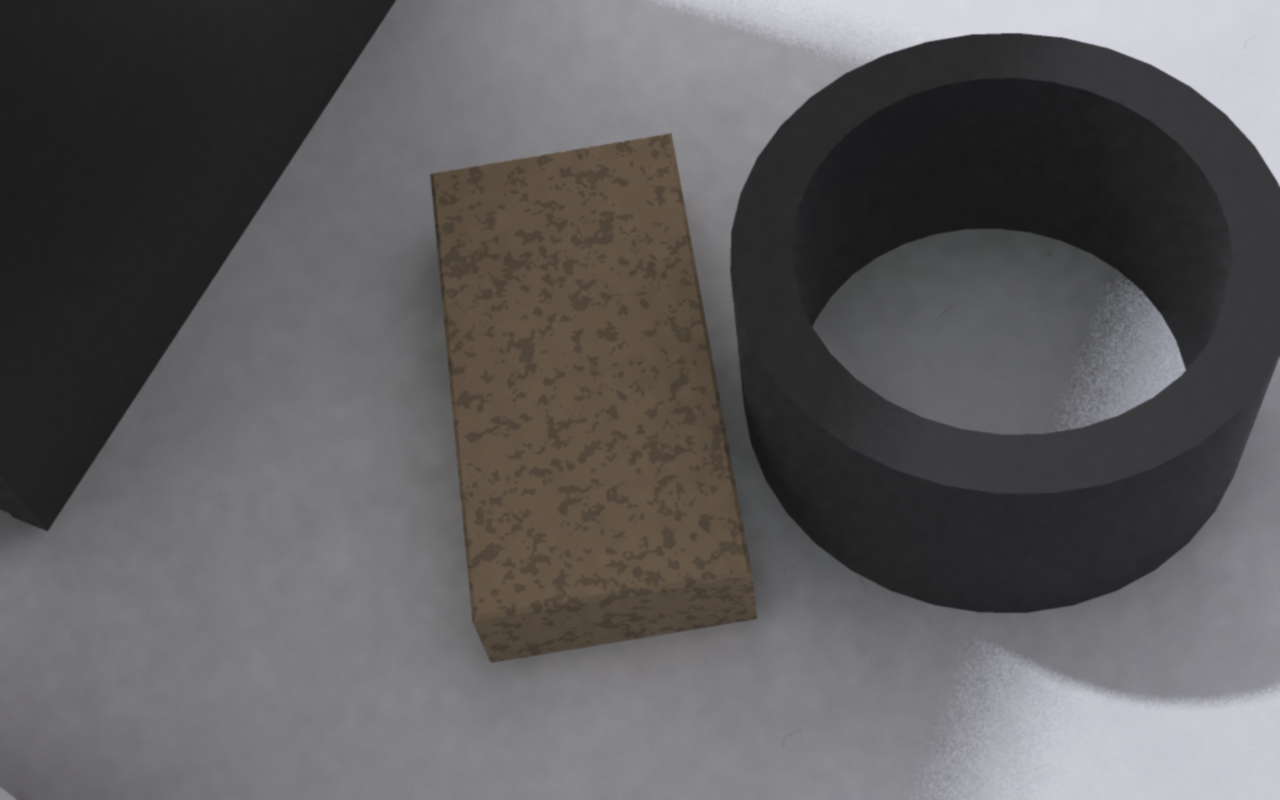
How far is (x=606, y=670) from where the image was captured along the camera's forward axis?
34.0 cm

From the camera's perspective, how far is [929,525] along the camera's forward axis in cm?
31.4

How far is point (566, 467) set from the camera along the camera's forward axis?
0.339m

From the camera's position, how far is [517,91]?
413 mm

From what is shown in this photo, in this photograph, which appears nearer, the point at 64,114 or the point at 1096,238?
the point at 64,114

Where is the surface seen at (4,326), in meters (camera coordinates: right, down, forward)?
(-0.116, -0.013, 0.334)

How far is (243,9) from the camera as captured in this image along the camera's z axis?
37.3 centimetres

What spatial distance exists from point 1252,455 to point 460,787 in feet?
0.531

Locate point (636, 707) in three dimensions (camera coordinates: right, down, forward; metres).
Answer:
(-0.001, 0.056, 0.336)

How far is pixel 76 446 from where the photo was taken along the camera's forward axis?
36.7 centimetres

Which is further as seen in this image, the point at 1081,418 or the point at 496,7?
the point at 496,7

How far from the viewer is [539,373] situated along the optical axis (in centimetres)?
35.0

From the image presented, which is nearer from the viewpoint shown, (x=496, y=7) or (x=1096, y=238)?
(x=1096, y=238)

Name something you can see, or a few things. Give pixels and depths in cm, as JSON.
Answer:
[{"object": "box", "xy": [585, 403], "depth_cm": 34.6}]

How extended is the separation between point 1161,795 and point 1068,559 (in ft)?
0.144

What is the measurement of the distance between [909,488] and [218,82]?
0.549 ft

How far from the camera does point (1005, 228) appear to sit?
381mm
